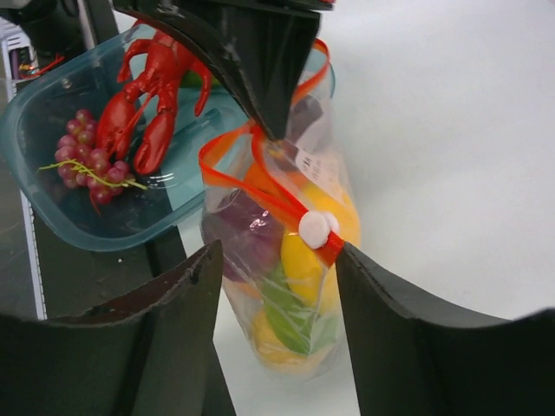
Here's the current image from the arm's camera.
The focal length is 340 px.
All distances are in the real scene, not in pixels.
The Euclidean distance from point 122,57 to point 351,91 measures three hundred ten millimetres.
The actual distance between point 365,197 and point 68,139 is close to three hundred sixty-one millimetres.
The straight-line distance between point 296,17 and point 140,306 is one hundred eighty-one millimetres.
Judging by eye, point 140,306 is eighty-one millimetres from the camera.
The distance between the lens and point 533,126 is four hundred sixty-four millimetres.
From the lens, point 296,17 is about one hundred ninety-five millimetres away.
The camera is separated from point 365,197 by four hundred twenty-six millimetres.
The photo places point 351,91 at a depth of four hundred eighty-six millimetres.
